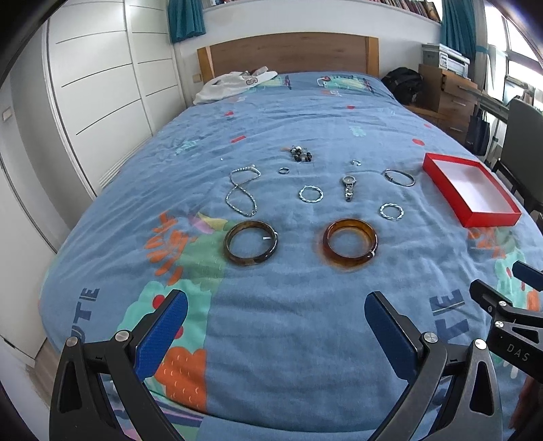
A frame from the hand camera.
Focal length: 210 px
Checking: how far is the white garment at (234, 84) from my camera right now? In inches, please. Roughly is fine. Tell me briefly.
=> 46 inches, roughly.
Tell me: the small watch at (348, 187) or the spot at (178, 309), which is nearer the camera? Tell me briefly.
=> The spot at (178, 309).
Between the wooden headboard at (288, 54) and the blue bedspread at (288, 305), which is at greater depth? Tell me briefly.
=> The wooden headboard is deeper.
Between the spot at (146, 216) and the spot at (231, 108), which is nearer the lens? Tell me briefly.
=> Looks like the spot at (146, 216).
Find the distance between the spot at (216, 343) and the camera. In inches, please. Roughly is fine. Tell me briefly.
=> The spot at (216, 343) sits about 8 inches away.
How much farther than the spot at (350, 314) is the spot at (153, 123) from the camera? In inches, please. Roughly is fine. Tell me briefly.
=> My estimate is 40 inches.
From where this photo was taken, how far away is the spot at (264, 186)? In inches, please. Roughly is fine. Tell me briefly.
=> Maybe 15 inches.
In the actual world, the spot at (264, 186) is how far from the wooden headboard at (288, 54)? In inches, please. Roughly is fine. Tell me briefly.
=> The distance is about 65 inches.
